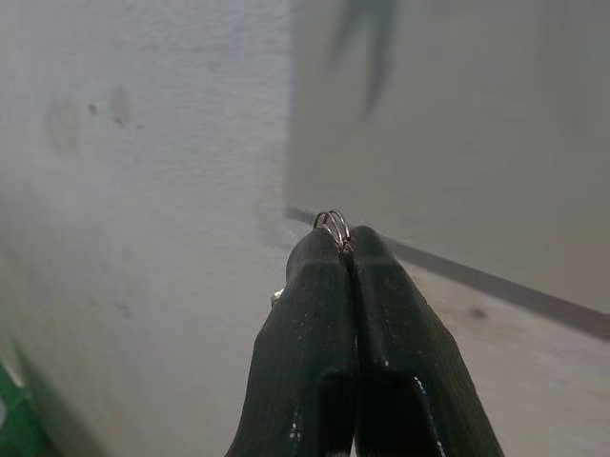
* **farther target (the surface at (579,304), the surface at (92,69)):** surface at (92,69)
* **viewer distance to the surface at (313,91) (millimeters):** 171
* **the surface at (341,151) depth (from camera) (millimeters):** 170
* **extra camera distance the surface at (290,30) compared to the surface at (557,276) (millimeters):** 40
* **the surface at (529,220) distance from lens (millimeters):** 127
